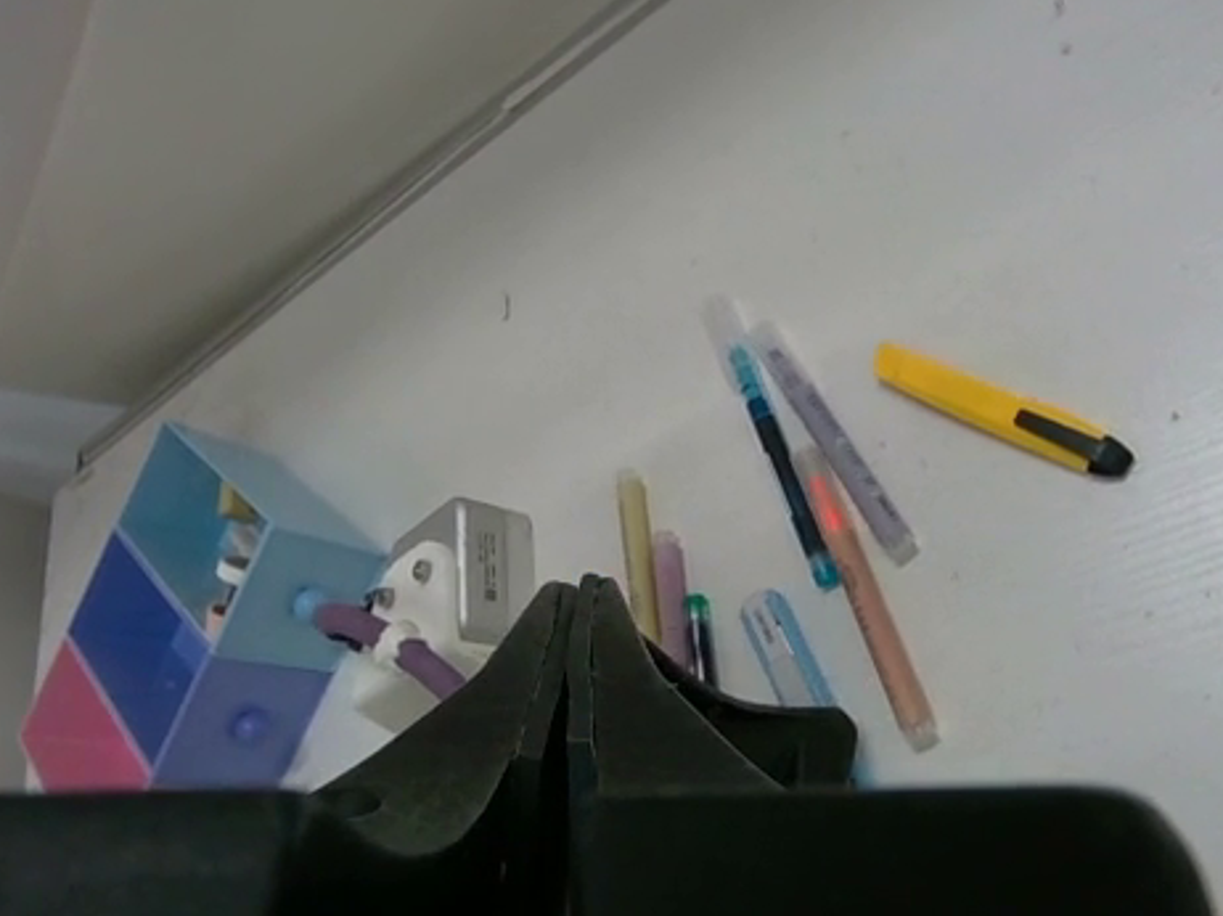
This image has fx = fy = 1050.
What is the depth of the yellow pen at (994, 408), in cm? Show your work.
Actual size: about 9.9 cm
Endpoints: (876, 359), (1128, 465)
Size in the image = sqrt((1128 - 876)^2 + (465 - 359)^2) = 273 px
Depth = focal length * actual size / size in the image = 1050 * 9.9 / 273 = 38.1 cm
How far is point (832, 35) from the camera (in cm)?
47.1
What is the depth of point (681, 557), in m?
0.442
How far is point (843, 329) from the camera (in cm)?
42.3
